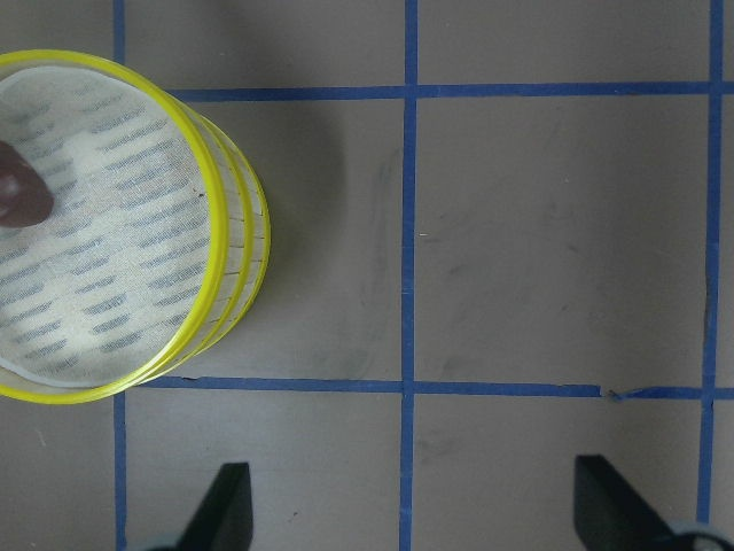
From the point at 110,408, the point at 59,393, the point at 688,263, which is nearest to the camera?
the point at 59,393

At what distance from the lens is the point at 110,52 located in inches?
17.21

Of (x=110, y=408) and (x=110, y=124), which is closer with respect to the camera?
(x=110, y=124)

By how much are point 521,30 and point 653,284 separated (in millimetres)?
224

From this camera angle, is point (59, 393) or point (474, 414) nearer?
point (59, 393)

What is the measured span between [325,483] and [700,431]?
303mm

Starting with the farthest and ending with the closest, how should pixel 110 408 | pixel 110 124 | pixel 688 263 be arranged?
pixel 110 408
pixel 688 263
pixel 110 124

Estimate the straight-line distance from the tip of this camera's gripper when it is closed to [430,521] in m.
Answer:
0.31

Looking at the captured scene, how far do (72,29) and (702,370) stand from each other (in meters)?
0.58

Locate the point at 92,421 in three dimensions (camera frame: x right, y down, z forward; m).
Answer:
(-0.240, 0.128, 0.451)

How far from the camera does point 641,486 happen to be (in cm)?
42.1

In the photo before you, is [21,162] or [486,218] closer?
[21,162]

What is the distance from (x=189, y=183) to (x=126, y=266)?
7.1cm

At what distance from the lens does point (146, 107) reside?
0.35 m

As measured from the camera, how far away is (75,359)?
35.7 cm

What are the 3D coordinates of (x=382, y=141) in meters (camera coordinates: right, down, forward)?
(0.007, -0.104, 0.425)

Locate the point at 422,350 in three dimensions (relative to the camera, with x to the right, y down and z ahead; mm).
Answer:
(39, 64, 429)

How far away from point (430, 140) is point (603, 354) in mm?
218

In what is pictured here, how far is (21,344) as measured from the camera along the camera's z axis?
0.36 meters

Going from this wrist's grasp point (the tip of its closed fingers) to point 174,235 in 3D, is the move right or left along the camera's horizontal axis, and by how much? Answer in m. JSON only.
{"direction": "left", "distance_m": 0.142}

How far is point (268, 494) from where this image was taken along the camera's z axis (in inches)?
17.42

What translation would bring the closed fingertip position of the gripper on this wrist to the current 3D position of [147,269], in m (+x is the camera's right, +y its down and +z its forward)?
(-0.162, -0.062, 0.193)

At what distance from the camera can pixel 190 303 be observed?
35.2cm

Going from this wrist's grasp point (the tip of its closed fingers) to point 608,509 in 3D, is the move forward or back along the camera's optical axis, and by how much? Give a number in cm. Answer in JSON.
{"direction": "back", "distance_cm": 3.5}

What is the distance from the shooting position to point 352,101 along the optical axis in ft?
1.39

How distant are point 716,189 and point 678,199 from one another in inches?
1.15

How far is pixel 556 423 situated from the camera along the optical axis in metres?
0.42
